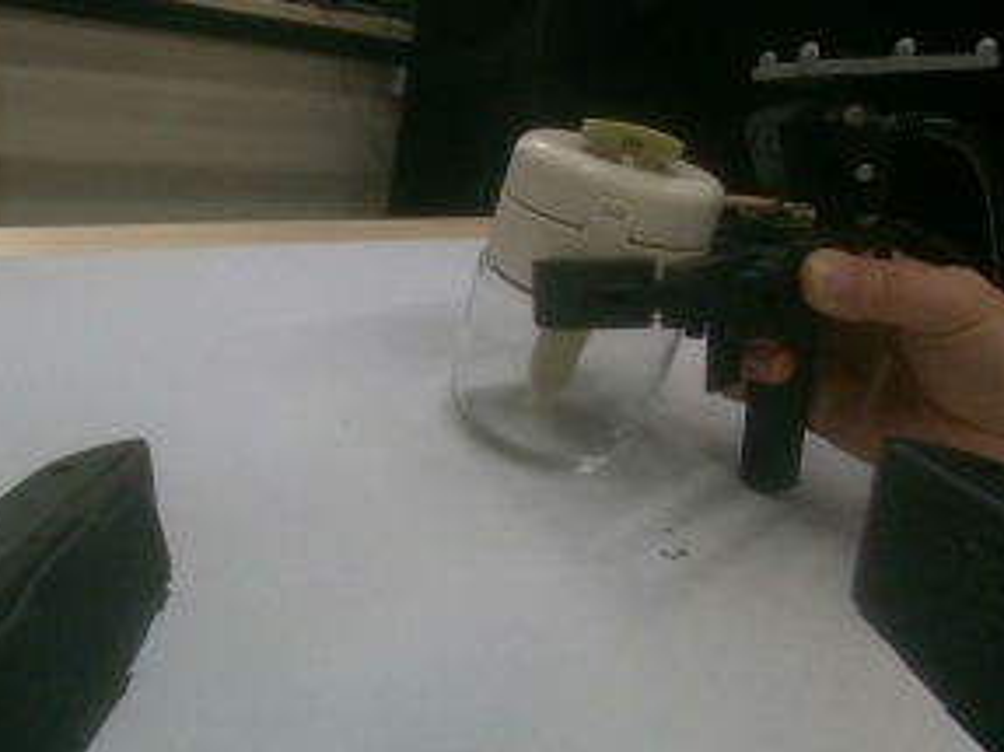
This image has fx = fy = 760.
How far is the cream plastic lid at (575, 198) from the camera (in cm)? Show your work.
Real size ≈ 7.6 cm
Edge pixels: (497, 207), (719, 183)
Apparent size = √((719 − 497)² + (207 − 183)²) = 223 px
Depth = focal length × real size / apparent size = 760 × 7.6 / 223 = 25.9 cm
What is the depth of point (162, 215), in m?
1.557
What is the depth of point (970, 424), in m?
0.270
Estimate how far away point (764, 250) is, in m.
0.253
